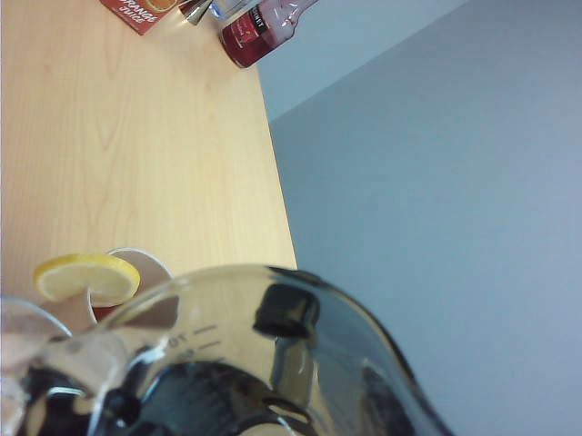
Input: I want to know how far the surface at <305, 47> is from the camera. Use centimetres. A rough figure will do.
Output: Depth: 208 centimeters.
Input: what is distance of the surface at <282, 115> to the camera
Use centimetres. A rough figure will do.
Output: 244 centimeters or so.
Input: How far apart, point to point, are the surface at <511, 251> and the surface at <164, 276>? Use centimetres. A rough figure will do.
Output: roughly 143 centimeters
